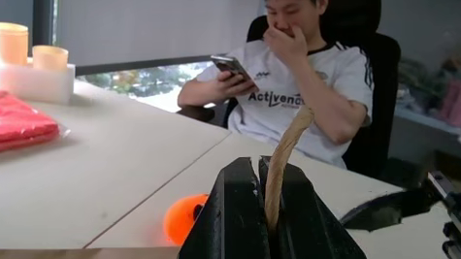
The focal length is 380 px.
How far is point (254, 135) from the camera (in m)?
1.06
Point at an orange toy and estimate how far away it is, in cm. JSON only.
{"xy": [179, 222], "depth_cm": 38.7}
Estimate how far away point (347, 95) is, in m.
0.99
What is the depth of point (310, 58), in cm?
104.3
